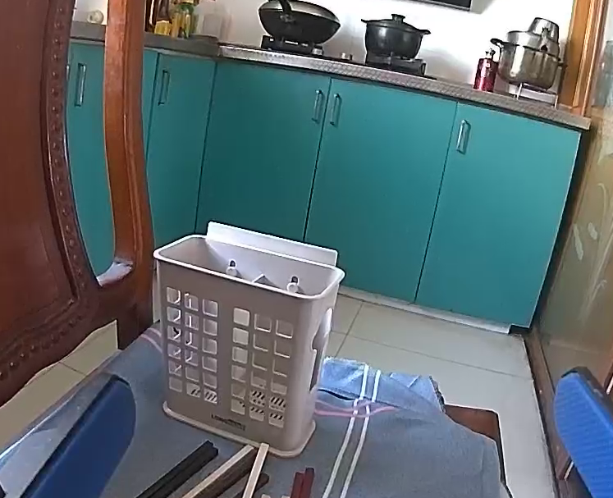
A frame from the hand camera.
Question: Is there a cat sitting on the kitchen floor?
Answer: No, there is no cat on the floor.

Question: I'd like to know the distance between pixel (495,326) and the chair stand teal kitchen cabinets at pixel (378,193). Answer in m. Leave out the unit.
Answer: 0.63

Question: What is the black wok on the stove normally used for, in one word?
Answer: Cooking

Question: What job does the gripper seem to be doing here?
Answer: It seems to be putting chopsticks into a plastic utensil holder.

